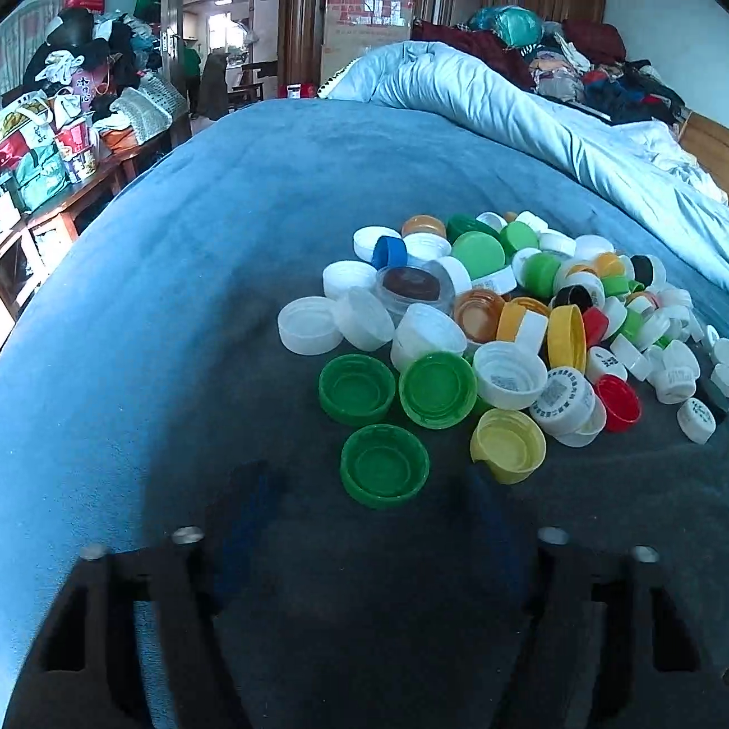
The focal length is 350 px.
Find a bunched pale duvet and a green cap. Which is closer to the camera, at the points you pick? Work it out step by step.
Bunched pale duvet: pixel (563, 141), depth ≈ 50.2 cm
Green cap: pixel (385, 466), depth ≈ 11.7 cm
Compare the depths: 11.7 < 50.2
Answer: green cap
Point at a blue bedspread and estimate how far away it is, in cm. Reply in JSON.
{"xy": [171, 314], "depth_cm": 16.9}
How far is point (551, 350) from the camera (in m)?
0.14
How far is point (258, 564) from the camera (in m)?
0.10
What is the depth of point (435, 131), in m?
0.60
